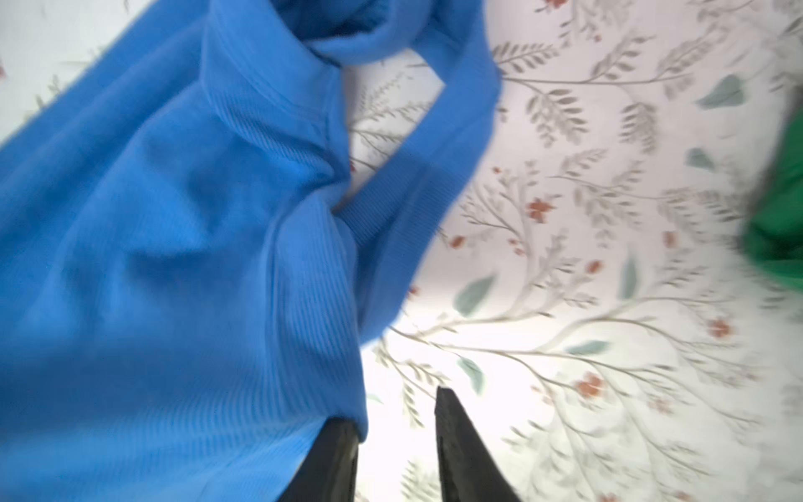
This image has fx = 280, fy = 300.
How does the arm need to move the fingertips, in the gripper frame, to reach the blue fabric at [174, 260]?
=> The move is 99 millimetres left, 25 millimetres up and 48 millimetres forward.
